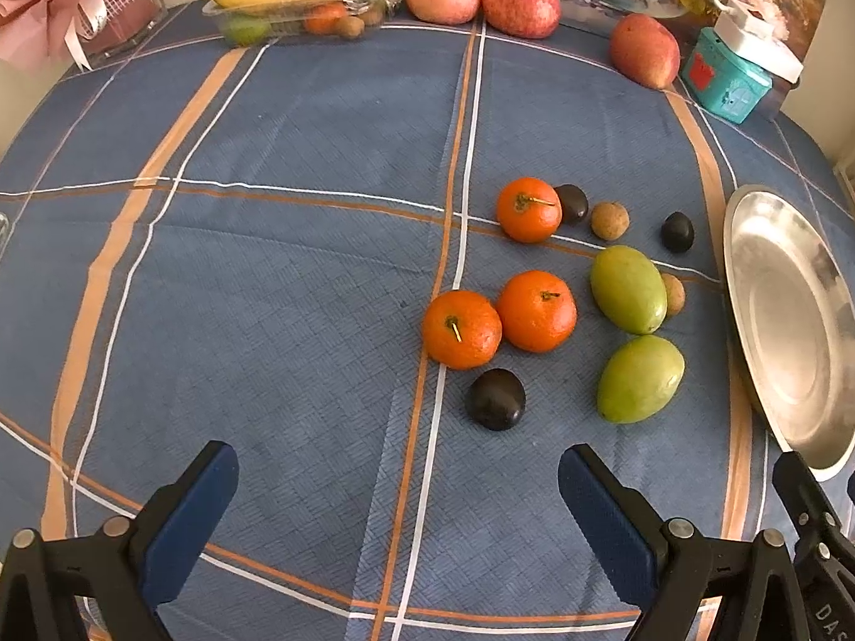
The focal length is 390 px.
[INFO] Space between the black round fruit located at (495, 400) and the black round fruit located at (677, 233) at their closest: 5.8 in
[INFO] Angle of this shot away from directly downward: 20°
